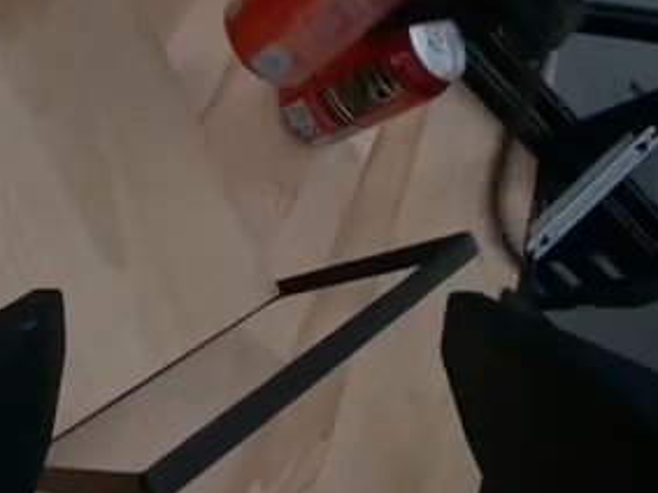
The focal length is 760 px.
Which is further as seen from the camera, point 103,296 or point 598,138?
point 598,138

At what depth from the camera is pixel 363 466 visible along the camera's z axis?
0.526m

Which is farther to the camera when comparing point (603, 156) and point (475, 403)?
point (603, 156)

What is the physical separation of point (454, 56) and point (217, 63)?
0.520ft

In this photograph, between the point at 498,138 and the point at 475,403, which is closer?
the point at 475,403

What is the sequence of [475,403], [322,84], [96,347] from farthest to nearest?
[322,84] > [96,347] > [475,403]

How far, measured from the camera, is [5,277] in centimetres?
33.5

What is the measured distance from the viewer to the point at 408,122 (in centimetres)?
66.0

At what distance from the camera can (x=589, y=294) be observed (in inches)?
35.81

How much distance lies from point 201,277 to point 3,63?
156 mm

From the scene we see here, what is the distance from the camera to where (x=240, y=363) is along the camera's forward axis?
47.2cm

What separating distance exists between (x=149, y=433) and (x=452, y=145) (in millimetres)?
399

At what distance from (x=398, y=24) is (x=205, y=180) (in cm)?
13.9

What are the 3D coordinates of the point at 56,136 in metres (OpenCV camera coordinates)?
(-0.141, -0.057, 0.372)

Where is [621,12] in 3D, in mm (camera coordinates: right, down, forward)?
(232, -190, 645)

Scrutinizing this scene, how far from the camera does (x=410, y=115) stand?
665 millimetres

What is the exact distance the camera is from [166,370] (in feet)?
1.322

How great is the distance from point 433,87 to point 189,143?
0.159m

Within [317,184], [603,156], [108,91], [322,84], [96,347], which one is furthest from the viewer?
[603,156]

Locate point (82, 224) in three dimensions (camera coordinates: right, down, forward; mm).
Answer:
(-126, -11, 371)

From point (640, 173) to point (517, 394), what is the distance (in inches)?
32.89

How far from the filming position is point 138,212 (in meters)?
0.397

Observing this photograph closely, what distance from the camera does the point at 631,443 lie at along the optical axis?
0.076m
